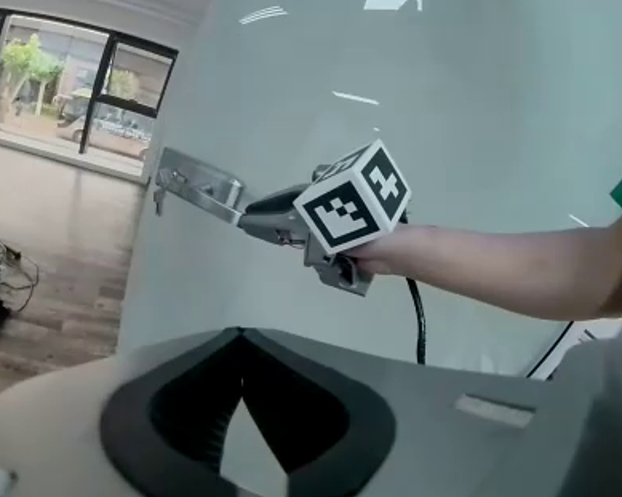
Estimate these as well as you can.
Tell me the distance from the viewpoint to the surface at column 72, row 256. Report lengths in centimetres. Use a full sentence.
Looking through the camera, the surface at column 72, row 256 is about 105.4 cm away.
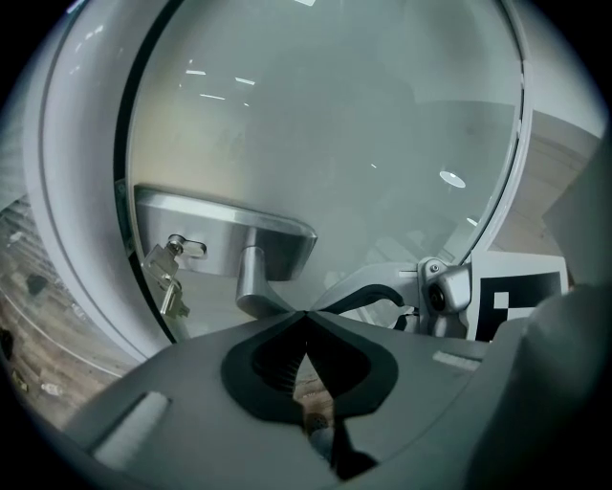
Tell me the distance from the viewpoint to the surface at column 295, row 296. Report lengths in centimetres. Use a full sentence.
Looking through the camera, the surface at column 295, row 296 is about 20.5 cm away.
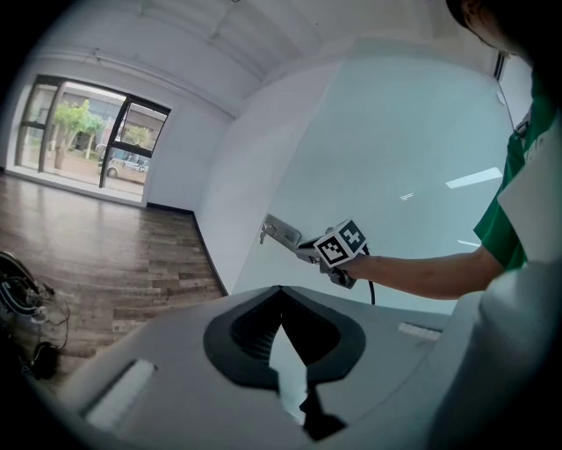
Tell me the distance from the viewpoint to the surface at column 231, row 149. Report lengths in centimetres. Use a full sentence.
Looking through the camera, the surface at column 231, row 149 is about 163.6 cm away.
